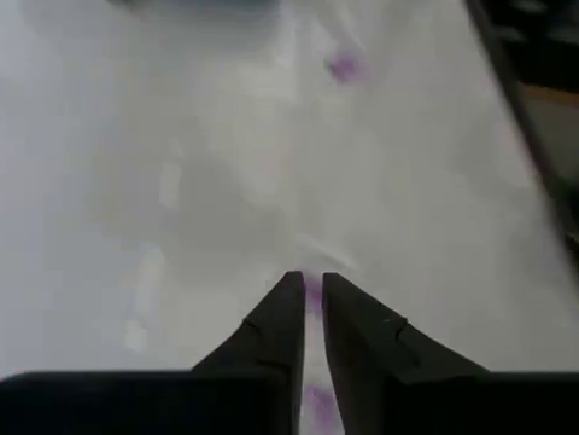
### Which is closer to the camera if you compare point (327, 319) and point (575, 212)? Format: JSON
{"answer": "point (327, 319)"}

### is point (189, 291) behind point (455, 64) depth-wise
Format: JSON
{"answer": false}

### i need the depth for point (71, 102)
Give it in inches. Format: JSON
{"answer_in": 10.2}

